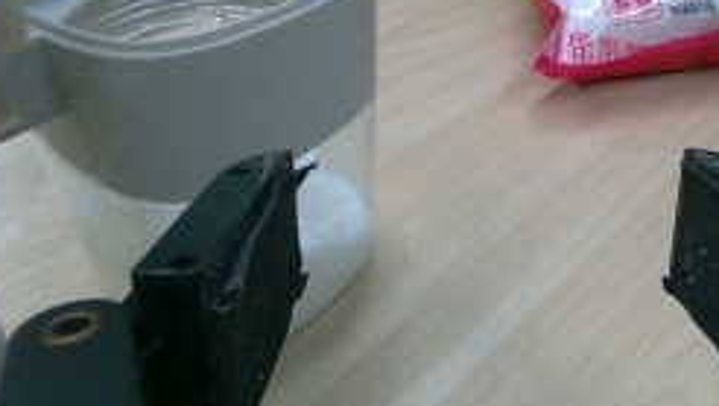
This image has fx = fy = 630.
Looking at this photo, would you say pixel column 343, row 92 is nearer to the camera than pixel column 398, row 156? Answer yes or no.
Answer:
yes
Straight-line distance, pixel column 343, row 92 to pixel column 615, row 153 (cm)? No need to be exact.
Answer:
Best guess: 15 cm.
Is pixel column 685, row 287 set back farther from the camera than pixel column 612, row 384? Answer yes or no.
Answer:
no
